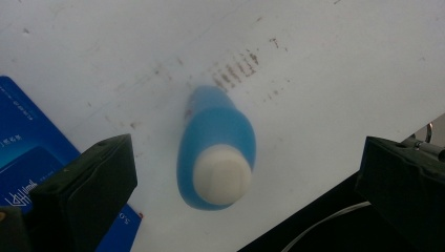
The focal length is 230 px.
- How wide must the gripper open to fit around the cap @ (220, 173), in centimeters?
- 3.1 centimeters
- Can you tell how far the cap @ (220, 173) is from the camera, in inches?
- 4.5 inches
